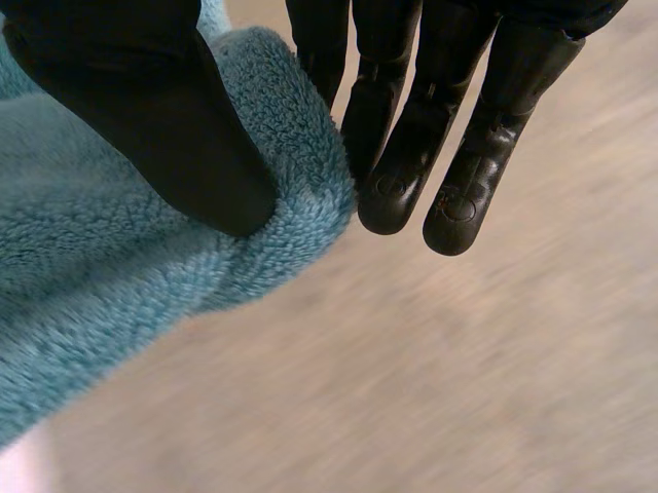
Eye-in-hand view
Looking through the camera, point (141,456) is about 0.530 m away.
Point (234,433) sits 0.536 m from the camera.
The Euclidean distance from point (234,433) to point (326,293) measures 0.223 m.
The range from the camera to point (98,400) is 0.540 m.
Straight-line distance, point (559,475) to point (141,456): 0.554 m.
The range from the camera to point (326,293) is 0.564 m.
